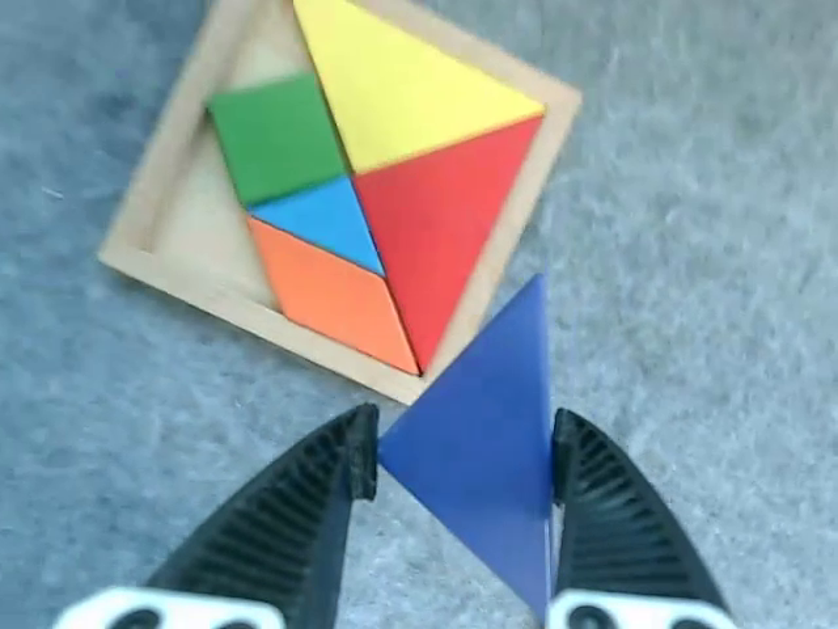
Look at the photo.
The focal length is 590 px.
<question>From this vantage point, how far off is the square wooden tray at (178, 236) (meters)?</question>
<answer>0.196</answer>
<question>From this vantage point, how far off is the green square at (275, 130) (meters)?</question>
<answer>0.190</answer>
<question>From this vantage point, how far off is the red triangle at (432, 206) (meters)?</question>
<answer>0.196</answer>
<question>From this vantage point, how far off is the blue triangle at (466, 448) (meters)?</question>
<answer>0.112</answer>
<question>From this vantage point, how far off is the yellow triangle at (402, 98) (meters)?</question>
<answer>0.194</answer>
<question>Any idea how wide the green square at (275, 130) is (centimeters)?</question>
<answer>3.5</answer>
